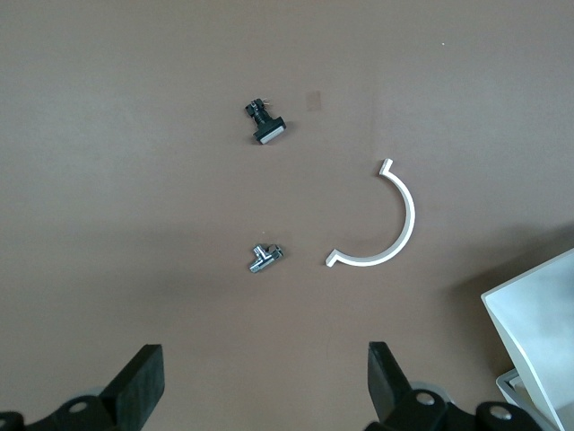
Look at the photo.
[INFO] the white curved strip offset left or right: right 17.0 cm
[INFO] end effector to the white curved strip axial: 39.2 cm
